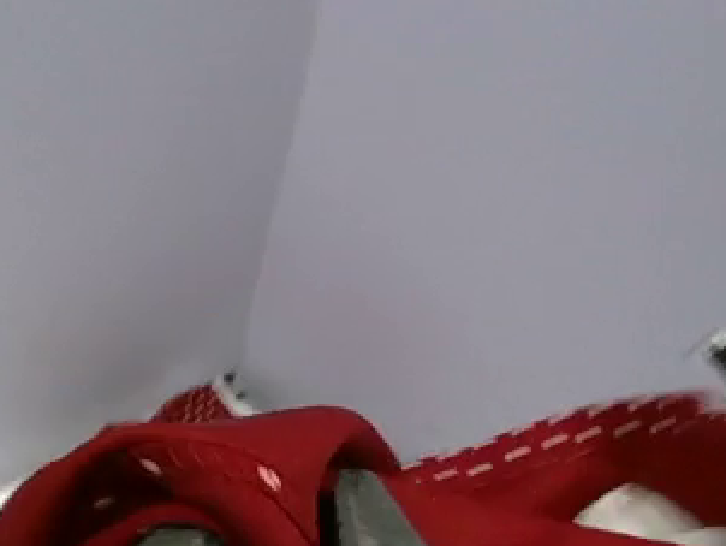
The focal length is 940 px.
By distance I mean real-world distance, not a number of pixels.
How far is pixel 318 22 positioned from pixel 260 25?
9.3 centimetres

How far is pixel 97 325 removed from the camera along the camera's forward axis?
87.4 centimetres

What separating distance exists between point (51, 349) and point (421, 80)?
41.9 centimetres

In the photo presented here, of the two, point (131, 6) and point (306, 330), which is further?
point (306, 330)

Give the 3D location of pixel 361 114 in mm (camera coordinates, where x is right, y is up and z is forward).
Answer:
(-2, 153, 946)

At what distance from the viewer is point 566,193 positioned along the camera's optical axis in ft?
2.772

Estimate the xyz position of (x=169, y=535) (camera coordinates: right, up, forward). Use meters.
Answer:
(-0.022, -0.030, 0.106)

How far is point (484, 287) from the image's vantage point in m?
0.915

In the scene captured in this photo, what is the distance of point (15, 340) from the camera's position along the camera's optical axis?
79.0cm

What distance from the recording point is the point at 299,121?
0.991 metres

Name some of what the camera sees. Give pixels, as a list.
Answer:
- cloth [609, 537]

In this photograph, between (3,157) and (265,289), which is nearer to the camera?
(3,157)

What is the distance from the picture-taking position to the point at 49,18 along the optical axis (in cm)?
67.3

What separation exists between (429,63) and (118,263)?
337 millimetres

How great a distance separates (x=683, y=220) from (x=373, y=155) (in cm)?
30.9

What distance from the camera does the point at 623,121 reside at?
0.800 meters

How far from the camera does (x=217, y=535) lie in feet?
0.356

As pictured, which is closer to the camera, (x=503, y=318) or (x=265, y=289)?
(x=503, y=318)
